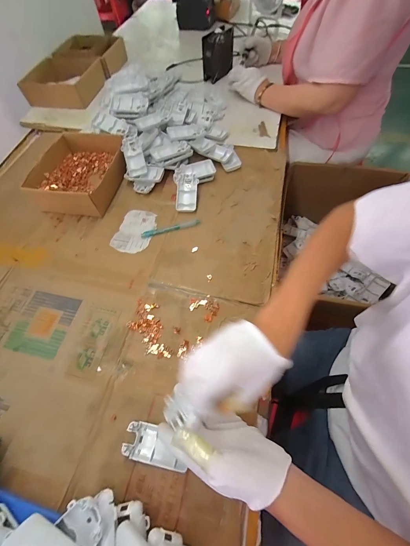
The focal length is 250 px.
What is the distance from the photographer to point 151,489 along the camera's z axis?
0.340m

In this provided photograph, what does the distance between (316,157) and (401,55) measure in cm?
27.5

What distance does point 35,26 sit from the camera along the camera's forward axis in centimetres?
117.9

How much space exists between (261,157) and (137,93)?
35.3cm

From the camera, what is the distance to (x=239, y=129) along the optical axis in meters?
0.686

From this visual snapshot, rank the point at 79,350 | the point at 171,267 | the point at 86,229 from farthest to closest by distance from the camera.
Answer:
the point at 86,229, the point at 171,267, the point at 79,350

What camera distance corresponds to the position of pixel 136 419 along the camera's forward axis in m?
0.372

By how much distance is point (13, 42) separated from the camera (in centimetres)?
121.6

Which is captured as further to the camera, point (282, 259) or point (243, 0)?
point (243, 0)

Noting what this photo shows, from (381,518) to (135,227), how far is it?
0.622 meters

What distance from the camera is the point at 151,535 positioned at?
0.926 feet

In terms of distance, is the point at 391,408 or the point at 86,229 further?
the point at 86,229

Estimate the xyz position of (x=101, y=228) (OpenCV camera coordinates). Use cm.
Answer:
(-23.2, -9.9, 56.0)

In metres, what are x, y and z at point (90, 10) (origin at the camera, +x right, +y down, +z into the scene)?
(-0.511, -1.169, 1.114)

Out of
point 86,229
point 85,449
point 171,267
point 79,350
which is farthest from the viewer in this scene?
point 86,229

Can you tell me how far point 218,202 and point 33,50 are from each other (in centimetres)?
146.8

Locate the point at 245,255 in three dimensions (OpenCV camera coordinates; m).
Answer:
(0.083, -0.035, 0.511)

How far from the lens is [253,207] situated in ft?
1.897

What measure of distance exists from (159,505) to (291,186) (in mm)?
838

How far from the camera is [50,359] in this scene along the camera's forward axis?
0.420 metres

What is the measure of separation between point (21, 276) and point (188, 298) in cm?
34.1

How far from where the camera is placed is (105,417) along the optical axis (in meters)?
0.379

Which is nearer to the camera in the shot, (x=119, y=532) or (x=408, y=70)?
(x=119, y=532)
